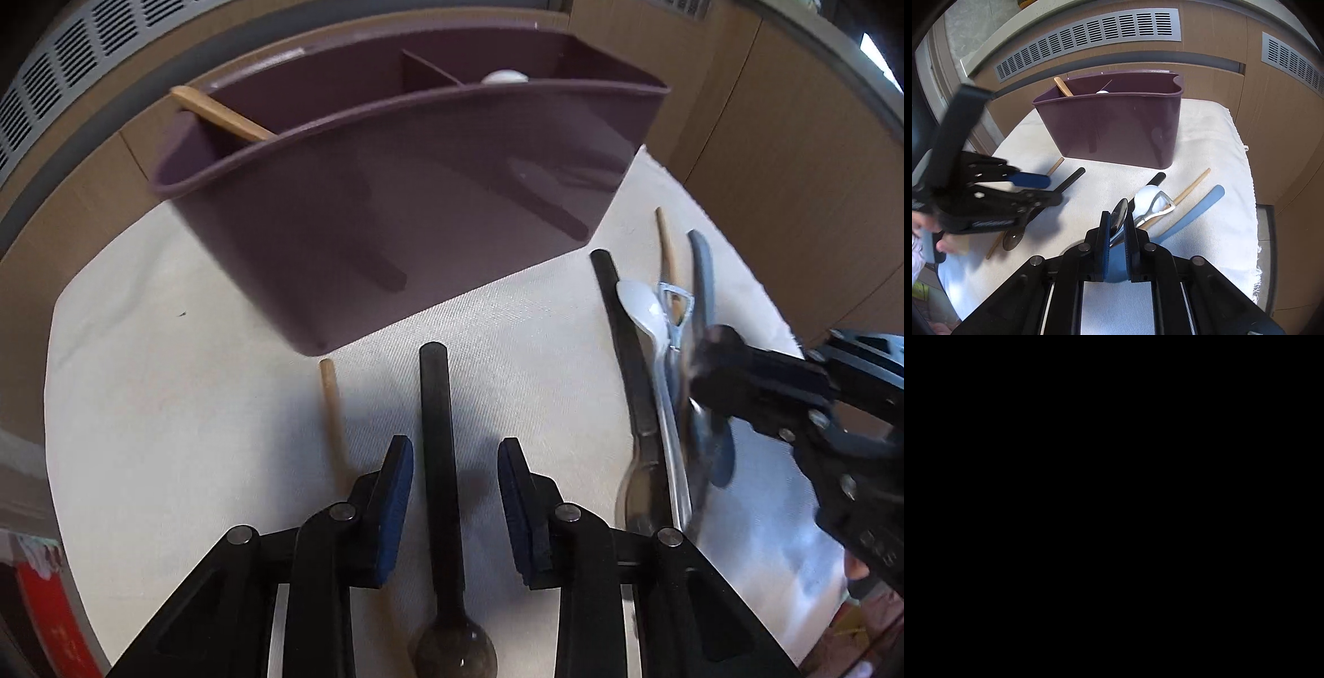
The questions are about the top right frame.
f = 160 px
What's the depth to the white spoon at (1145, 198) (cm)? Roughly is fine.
It's about 16 centimetres away.
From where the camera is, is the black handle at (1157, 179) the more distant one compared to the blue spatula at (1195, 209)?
yes
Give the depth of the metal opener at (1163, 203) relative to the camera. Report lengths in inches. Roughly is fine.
It's 6 inches away.
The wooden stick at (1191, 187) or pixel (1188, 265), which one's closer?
Pixel (1188, 265), it seems.
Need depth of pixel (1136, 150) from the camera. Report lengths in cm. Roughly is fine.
19 centimetres from the camera.
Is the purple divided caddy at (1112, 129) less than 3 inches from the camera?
no
